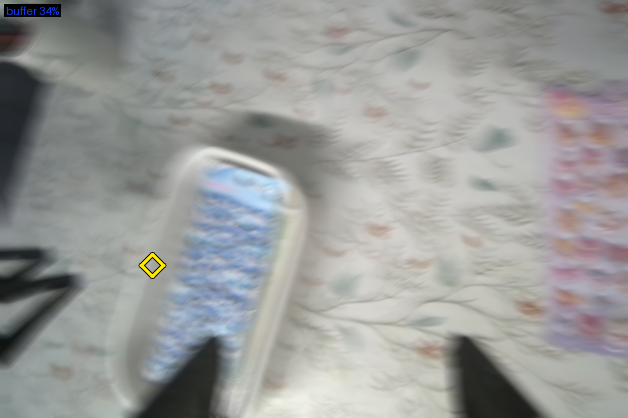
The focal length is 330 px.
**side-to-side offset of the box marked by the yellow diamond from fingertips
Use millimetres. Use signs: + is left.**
196

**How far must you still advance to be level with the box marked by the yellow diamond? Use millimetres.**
201

